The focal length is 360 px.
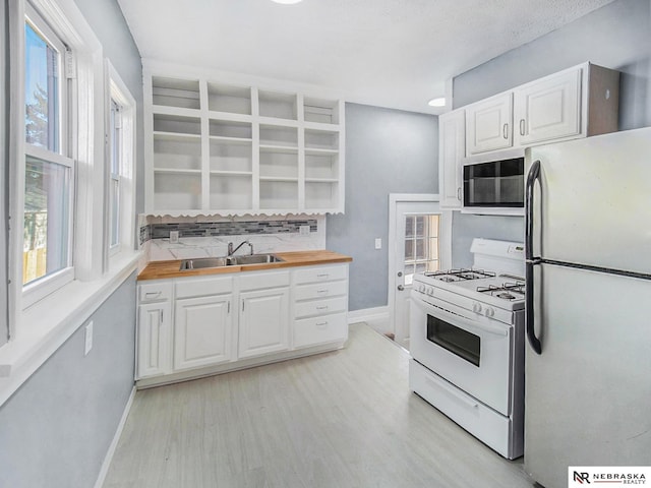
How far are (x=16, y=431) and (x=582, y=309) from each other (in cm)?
205

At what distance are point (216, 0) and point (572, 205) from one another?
220 centimetres

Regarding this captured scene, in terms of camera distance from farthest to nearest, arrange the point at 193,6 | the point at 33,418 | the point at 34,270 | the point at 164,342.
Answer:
the point at 164,342, the point at 193,6, the point at 34,270, the point at 33,418

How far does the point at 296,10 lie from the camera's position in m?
2.19

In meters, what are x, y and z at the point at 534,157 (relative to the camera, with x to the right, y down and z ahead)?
(1.04, -0.43, 1.77)

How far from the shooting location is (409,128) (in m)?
4.37

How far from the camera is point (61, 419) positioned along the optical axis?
1.27m

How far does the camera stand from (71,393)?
137 centimetres

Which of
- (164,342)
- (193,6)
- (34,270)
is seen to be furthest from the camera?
(164,342)

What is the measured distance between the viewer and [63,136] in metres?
1.55

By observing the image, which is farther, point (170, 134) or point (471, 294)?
point (170, 134)

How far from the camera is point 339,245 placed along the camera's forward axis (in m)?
4.07

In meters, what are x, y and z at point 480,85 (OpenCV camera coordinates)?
(1.30, -1.32, 3.00)

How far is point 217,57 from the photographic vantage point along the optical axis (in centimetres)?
288

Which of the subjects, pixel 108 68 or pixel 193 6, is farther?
pixel 193 6

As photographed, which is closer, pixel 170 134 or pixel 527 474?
pixel 527 474

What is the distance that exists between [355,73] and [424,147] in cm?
162

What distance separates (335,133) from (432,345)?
7.71 ft

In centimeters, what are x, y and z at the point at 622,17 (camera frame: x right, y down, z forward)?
(171, -131, 207)

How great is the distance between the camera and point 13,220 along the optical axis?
0.94m

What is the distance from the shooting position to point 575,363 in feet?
5.27

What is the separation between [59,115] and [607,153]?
2.30 metres

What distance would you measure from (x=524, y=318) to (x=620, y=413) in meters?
0.58
